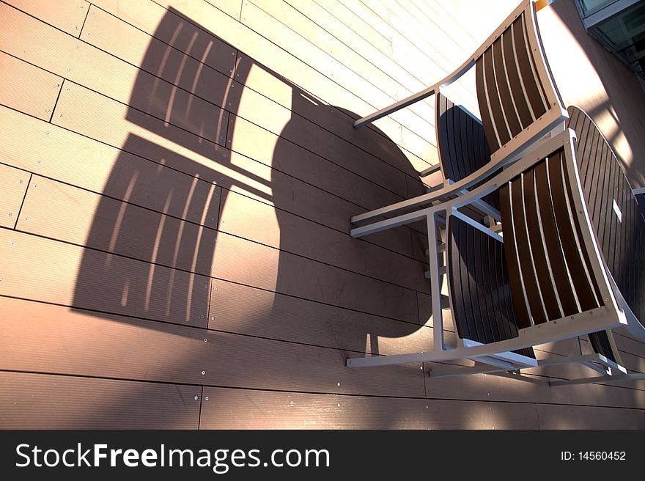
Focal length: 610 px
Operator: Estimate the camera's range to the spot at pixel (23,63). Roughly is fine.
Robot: About 169 centimetres.
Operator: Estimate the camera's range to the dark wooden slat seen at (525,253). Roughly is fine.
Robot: About 170 centimetres.
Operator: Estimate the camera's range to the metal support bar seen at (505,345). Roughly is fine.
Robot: About 167 centimetres.
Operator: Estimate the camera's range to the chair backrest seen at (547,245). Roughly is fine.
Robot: About 165 centimetres.
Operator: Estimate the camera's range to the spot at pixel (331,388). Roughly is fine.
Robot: About 192 centimetres.
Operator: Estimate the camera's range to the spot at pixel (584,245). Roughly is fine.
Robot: About 156 centimetres.
